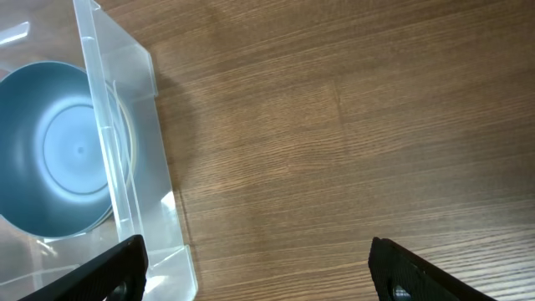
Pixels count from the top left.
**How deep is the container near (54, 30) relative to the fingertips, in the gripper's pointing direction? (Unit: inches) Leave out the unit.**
10.4

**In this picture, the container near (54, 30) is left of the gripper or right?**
left

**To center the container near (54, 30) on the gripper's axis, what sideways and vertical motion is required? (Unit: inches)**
9.6 left; 2.7 up

